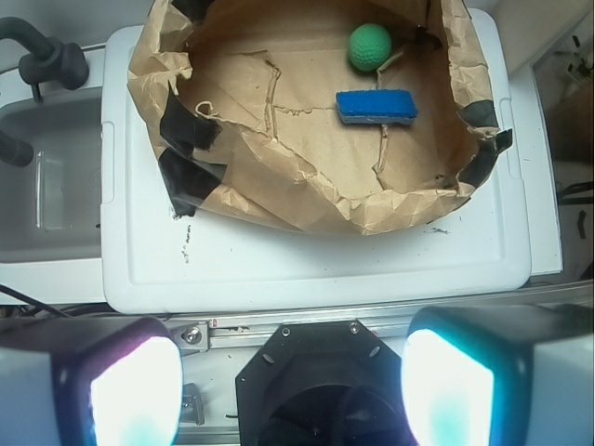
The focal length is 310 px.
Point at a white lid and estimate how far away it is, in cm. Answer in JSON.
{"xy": [307, 260], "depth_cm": 29.6}
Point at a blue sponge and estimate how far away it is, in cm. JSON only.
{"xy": [376, 107], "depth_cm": 28.5}
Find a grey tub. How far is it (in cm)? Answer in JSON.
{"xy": [46, 177], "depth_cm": 31.1}
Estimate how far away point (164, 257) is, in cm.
29.6
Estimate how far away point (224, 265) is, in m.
0.296
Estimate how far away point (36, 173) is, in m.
0.311
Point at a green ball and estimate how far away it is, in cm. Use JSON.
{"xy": [369, 46], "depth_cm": 28.5}
